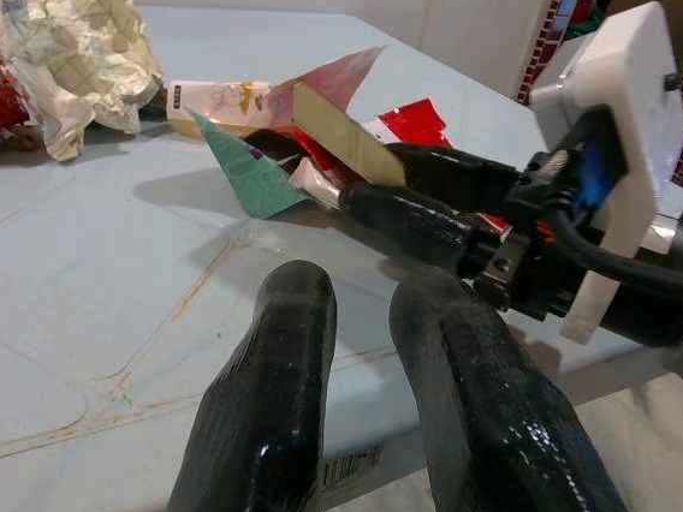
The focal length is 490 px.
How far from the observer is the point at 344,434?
0.554ft

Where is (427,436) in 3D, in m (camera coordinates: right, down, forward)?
(0.015, 0.031, 0.083)

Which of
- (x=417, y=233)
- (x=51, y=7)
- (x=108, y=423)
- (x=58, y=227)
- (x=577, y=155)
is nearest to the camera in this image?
(x=577, y=155)

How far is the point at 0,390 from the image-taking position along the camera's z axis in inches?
6.38

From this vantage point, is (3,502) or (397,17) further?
(397,17)

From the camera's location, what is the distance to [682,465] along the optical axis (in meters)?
0.97

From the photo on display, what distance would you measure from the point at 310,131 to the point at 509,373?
18.6 cm

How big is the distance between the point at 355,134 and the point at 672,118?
12.1 cm

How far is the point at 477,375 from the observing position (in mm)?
66

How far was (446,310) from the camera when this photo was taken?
0.08 meters

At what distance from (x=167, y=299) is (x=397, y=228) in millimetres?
104

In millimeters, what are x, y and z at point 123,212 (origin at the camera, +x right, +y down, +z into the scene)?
(-117, -24, 259)

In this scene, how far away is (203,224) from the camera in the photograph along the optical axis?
10.25 inches

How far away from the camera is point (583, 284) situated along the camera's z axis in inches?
6.60

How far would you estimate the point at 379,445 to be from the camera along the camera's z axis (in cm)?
17.4

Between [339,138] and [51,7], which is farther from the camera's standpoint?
[51,7]

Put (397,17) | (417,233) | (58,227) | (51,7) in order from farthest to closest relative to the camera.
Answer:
(397,17) > (51,7) > (58,227) > (417,233)

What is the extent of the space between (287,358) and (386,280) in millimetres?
177

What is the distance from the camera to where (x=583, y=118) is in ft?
0.43

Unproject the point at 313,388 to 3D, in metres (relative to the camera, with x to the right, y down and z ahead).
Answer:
(-0.004, 0.018, 0.065)

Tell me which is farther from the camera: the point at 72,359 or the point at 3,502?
the point at 72,359

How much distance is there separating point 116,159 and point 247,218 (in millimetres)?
105

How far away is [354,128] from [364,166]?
19 mm
